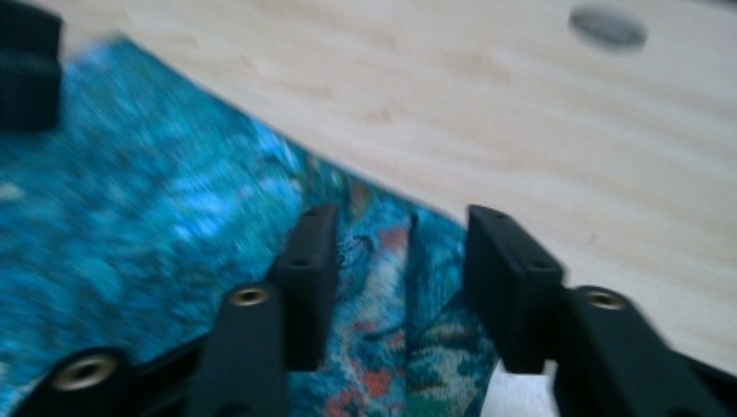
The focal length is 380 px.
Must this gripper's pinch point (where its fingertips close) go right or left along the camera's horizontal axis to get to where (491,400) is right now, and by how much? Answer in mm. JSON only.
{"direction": "right", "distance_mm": 29}

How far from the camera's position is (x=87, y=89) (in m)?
0.15

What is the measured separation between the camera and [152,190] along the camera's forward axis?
0.13 metres

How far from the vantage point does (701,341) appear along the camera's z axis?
13.0 centimetres

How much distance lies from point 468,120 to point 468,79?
0.109 ft

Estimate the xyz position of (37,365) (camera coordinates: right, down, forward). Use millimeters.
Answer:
(-86, 41, 98)

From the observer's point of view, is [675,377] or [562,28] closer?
[675,377]

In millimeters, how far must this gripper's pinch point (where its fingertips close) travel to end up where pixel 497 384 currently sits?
59

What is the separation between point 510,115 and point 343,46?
10.1cm

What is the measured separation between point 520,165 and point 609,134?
0.06m

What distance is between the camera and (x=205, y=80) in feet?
0.63

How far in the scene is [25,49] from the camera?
158 millimetres

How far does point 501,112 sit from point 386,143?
65 millimetres

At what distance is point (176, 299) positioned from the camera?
4.34 inches

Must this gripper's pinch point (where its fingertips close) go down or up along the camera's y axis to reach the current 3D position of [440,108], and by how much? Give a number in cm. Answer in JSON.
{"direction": "up", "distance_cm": 5.7}

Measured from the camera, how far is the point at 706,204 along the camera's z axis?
16.6cm

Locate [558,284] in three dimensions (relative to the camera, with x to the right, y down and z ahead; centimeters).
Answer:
(3.5, 1.4, 6.8)

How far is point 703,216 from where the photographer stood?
6.35 inches

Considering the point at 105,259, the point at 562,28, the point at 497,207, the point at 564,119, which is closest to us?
the point at 105,259

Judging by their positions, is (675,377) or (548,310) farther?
(548,310)

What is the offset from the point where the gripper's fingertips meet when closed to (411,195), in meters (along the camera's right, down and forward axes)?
(0.009, -0.012, 0.045)

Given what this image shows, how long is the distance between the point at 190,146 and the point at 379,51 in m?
0.12

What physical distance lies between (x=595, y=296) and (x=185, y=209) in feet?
0.39

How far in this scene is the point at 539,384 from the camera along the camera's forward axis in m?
0.12

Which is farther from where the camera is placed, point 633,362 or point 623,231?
point 623,231

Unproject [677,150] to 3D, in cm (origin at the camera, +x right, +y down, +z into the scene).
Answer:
(15.2, -2.8, 18.4)

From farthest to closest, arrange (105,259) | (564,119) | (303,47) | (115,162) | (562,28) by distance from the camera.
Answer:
(562,28) → (303,47) → (564,119) → (115,162) → (105,259)
